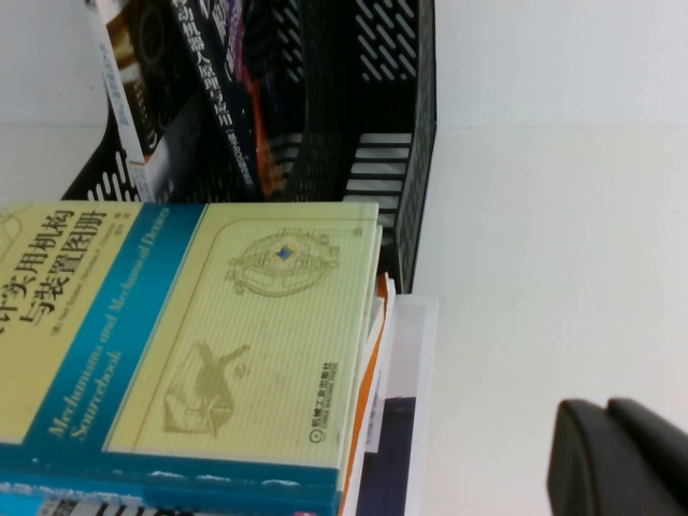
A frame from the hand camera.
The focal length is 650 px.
the spot at pixel <244, 210> observed depth (inches): 16
distance from camera to the spot at pixel <487, 187> (inches): 23
the spot at pixel <213, 178> distance to camera (inches): 21
depth to the spot at pixel <476, 405> (inches): 17
lens-to-spot at pixel <142, 440> distance (inches): 12
